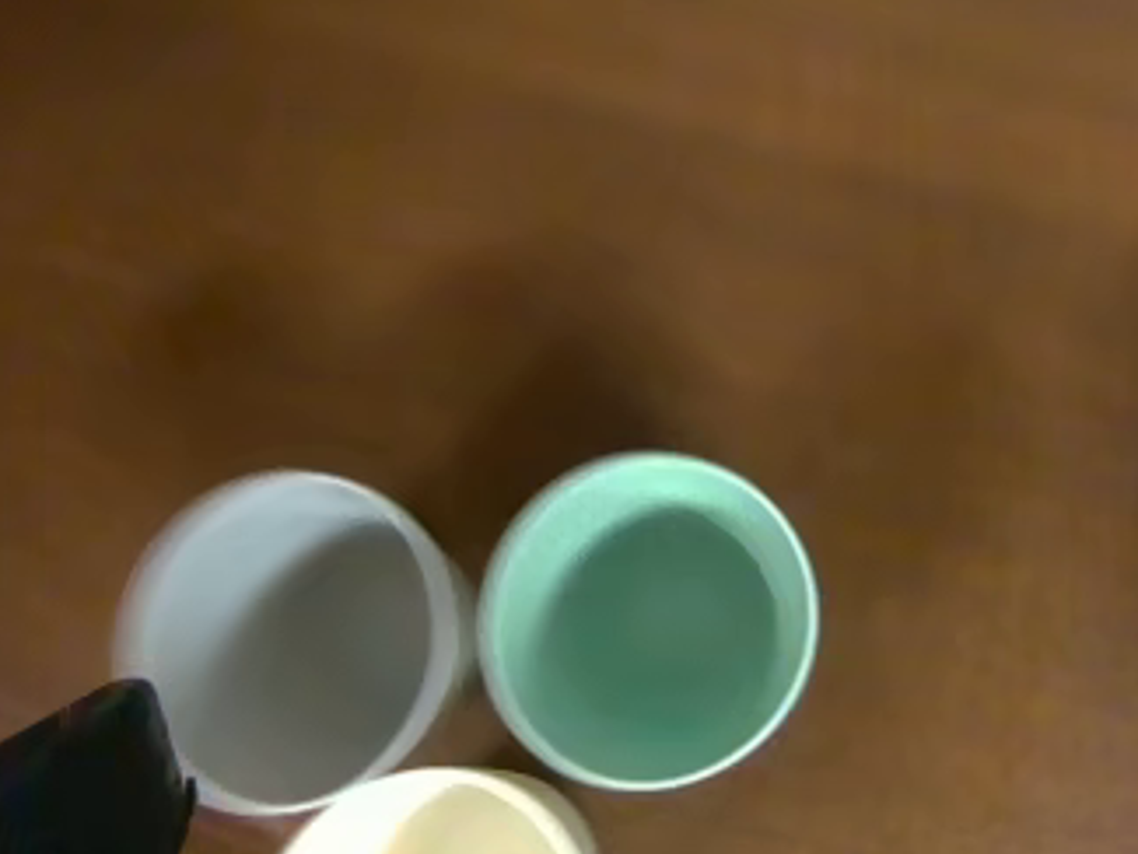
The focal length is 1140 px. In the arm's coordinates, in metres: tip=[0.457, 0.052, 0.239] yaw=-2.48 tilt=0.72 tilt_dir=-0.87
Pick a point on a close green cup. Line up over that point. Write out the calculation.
Close green cup: at (649, 589)
Where the gripper would land: (749, 666)
Gap right in the image ~ -0.030 m
Gap up in the image ~ 0.021 m
Image right, in the arm's axes = (cos(yaw), sin(yaw)) = (cos(-2.48), sin(-2.48)) = (-0.789, -0.614)
Image up, in the arm's axes = (-sin(yaw), cos(yaw)) = (0.614, -0.789)
Move = gap right * image right + gap up * image up = -0.030 * (-0.789, -0.614) + 0.021 * (0.614, -0.789) = (0.037, 0.002) m
Target = tip + move = (0.457, 0.052) + (0.037, 0.002) = (0.494, 0.054) m
Distance to move = sqrt(0.037**2 + 0.002**2) = 0.037 m
Lined up before the move (within 0.02 m)? 0.037 >= 0.02, so no
